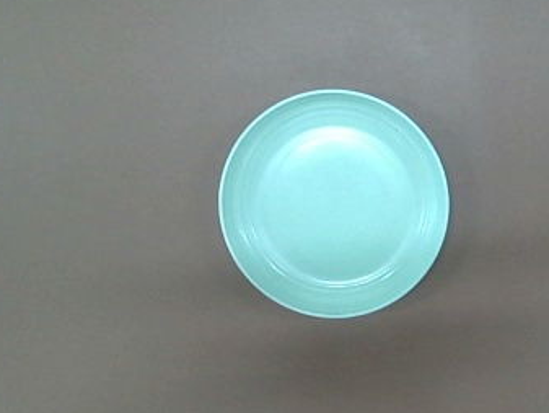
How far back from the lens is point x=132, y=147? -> 59.1 cm
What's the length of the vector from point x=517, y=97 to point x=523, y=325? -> 20.8 cm
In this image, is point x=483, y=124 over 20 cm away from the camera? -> yes
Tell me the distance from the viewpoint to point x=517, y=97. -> 53.2 cm
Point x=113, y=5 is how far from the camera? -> 57.8 cm
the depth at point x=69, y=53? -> 58.9 cm
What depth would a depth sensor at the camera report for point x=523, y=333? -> 55.4 cm
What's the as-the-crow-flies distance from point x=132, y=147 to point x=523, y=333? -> 39.4 cm
